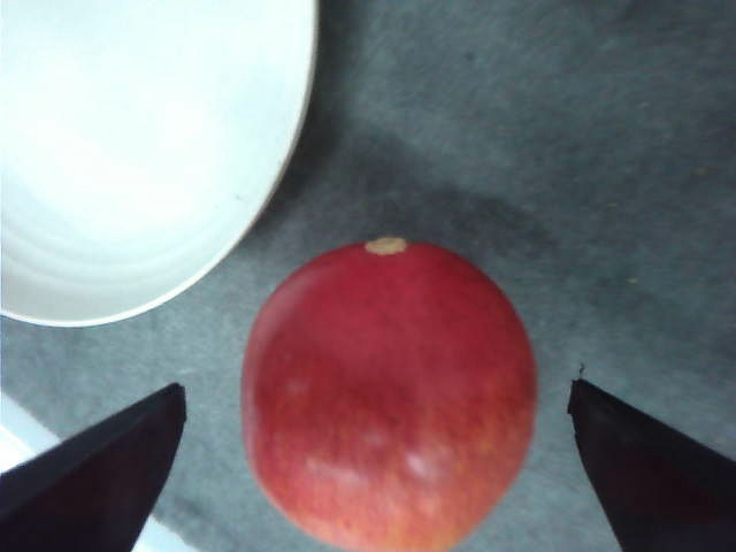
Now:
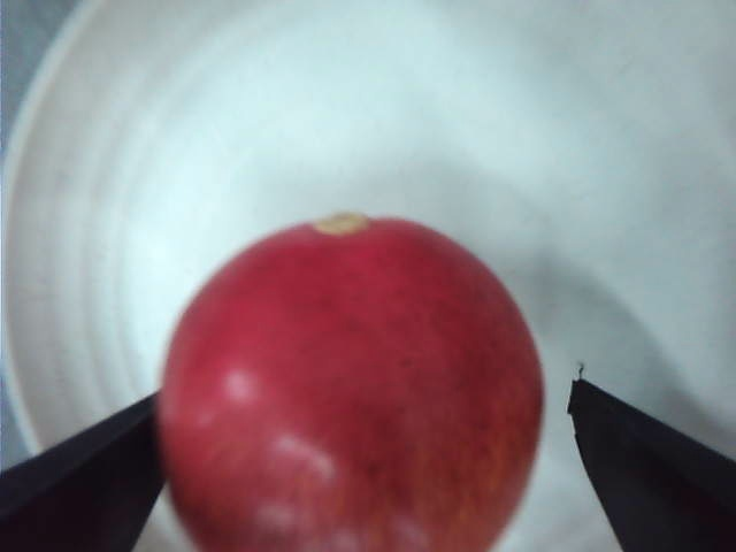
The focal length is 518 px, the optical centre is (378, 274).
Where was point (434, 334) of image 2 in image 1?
moved
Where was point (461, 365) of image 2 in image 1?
moved
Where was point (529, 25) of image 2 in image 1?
out of view
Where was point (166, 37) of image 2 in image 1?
out of view
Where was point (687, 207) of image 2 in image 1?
out of view
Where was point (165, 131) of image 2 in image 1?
out of view
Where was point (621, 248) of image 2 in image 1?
out of view
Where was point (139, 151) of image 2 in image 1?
out of view
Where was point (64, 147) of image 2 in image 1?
out of view
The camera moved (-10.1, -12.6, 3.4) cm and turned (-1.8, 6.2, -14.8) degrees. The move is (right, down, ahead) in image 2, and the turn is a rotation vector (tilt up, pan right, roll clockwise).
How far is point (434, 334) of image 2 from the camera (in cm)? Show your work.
In image 1: it moved, so can't triangulate
Depth ≈ 8.3 cm
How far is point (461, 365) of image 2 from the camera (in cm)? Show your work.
In image 1: it moved, so can't triangulate
Depth ≈ 8.3 cm
